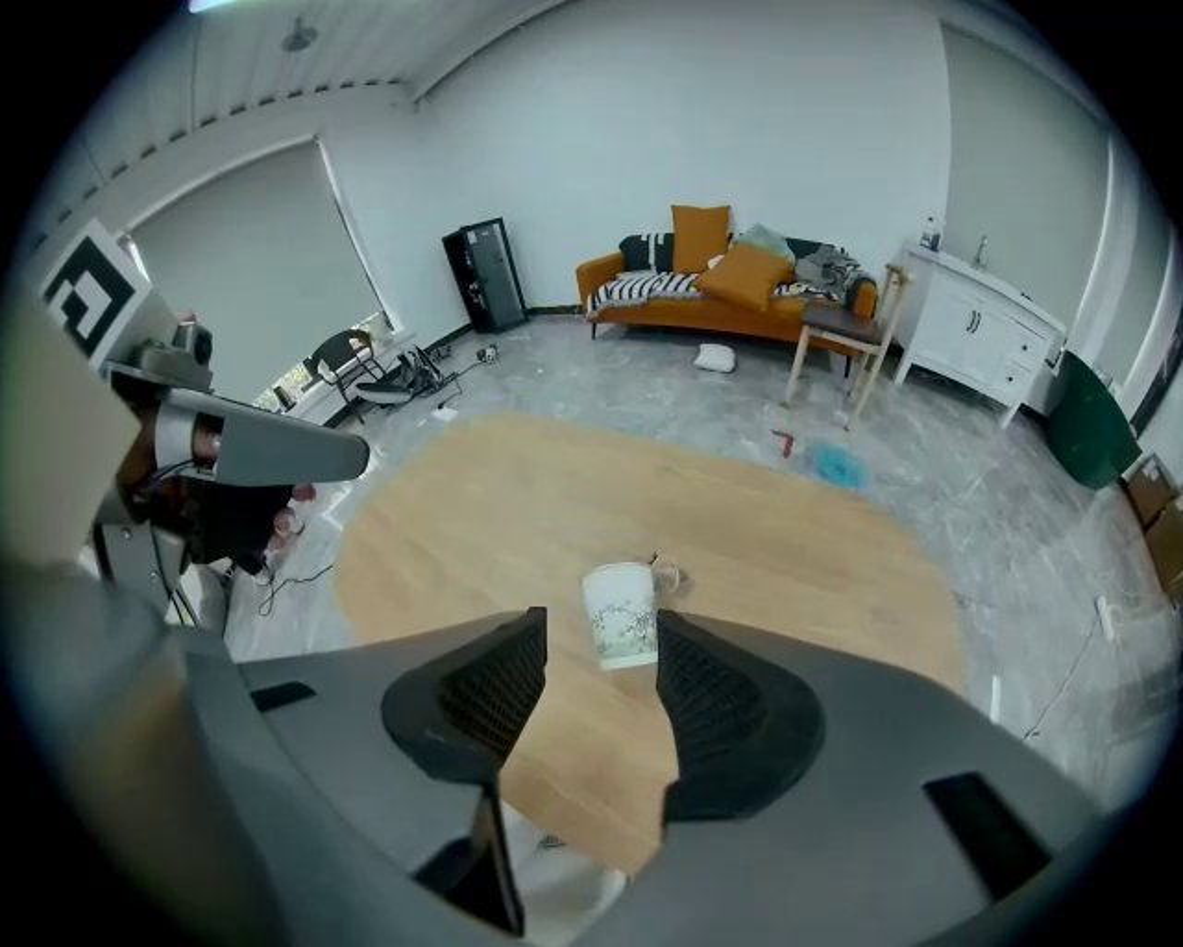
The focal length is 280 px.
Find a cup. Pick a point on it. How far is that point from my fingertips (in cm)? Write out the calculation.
Where the fingertips would meet: at (580, 608), depth ~ 10.7 cm
Cup: at (621, 616), depth ~ 21.9 cm
Ahead = object depth - fingertip depth = 21.9 - 10.7 = 11.2 cm
Right of the fingertips ~ 2.7 cm
Down from the fingertips ~ 6.4 cm
Distance = sqrt(ahead**2 + right**2 + down**2) = sqrt(11.2**2 + 2.7**2 + 6.4**2) = 13.2 cm
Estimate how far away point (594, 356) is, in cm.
172.3
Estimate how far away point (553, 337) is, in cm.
210.2
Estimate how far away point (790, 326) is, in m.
1.144
